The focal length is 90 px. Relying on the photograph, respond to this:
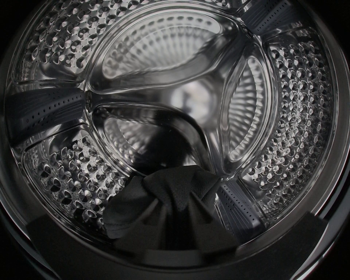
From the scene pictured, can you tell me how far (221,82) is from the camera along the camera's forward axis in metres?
0.15

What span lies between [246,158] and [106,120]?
408 millimetres

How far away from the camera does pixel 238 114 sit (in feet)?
0.66

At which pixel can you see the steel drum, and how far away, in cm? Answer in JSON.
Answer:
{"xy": [175, 90], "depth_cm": 15.7}

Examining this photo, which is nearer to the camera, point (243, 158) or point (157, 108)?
point (157, 108)

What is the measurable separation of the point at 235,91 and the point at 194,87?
0.312ft

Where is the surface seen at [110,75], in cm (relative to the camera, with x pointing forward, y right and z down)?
(15.5, -13.9, -14.0)

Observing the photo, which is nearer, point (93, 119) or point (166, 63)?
point (166, 63)

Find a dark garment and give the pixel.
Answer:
[171,182]

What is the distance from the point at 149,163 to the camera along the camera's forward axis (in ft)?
0.84

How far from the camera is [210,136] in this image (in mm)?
193

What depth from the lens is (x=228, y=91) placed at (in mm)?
159

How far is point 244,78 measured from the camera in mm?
165

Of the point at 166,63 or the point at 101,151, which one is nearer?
the point at 166,63

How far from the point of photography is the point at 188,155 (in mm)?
230

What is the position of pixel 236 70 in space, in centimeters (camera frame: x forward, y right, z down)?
(14.6, 12.8, -14.4)

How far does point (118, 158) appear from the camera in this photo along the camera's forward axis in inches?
9.55

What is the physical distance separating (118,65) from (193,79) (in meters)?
0.16

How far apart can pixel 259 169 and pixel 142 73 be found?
0.37 metres
